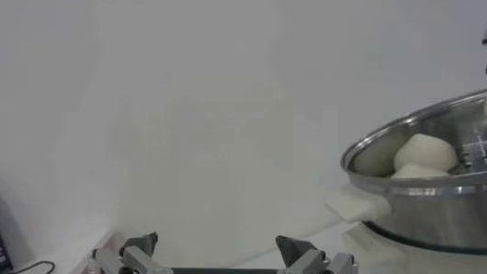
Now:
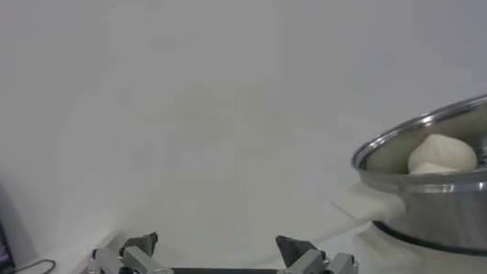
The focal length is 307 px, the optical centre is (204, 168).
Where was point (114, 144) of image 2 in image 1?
[108, 145]
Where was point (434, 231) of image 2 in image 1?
[418, 231]
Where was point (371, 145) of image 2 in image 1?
[359, 145]
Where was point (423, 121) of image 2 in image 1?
[407, 121]
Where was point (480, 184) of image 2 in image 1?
[460, 188]
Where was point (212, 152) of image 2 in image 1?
[206, 151]
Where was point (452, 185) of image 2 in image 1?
[433, 189]
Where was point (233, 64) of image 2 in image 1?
[225, 64]
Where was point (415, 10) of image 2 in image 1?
[400, 11]
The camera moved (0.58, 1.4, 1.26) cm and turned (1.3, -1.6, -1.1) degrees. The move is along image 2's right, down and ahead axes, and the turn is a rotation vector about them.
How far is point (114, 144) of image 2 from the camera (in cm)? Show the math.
In image 1: (108, 145)
Lens distortion: small
Corrected for the turn = (108, 145) rotated by (-1.3, 1.6, 1.1) degrees = (118, 150)
Disparity in y = 150 − 144 = 6 px, too small to triangulate
Depth by eye ≈ 71.9 cm
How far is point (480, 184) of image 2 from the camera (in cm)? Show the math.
In image 1: (460, 188)
Lens distortion: small
Corrected for the turn = (460, 188) rotated by (-1.3, 1.6, 1.1) degrees = (475, 201)
Disparity in y = 201 − 184 = 17 px
Pixels from centre = 201 − 168 = 33 px
Depth = (focal length × move down − pixels from centre × move ahead) / disparity = (307 × 1.4 − 33 × 1.26) / 17 = (429.8 − 41.58) / 17 = 388.22 / 17 = 22.8 cm
